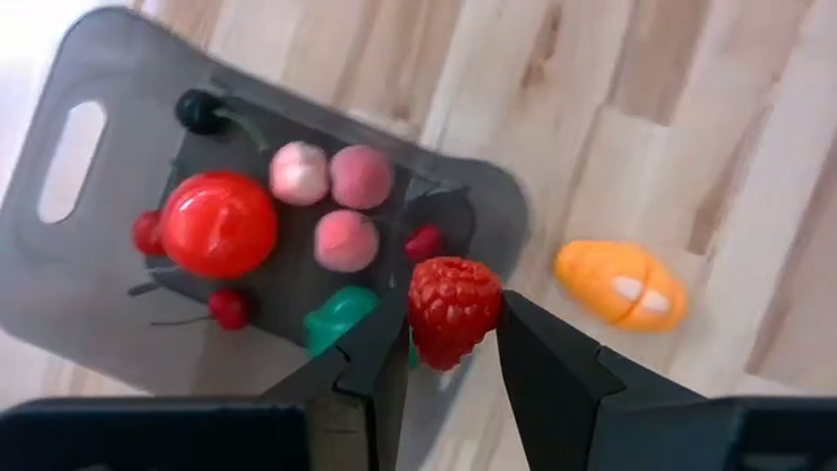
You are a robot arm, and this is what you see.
Input: Give the position of the red raspberry in the camera frame (x right, y up, z forward), in millimeters.
Output: [8, -16, 99]
Input: The camera defines the axes x right, y up, z forward. What's the position of the red ball relative to it in millimeters?
Output: [-97, 8, 201]
Input: pos of the grey tupperware relative to cam, x right, y up, z forward, in millimeters
Output: [-181, -37, 252]
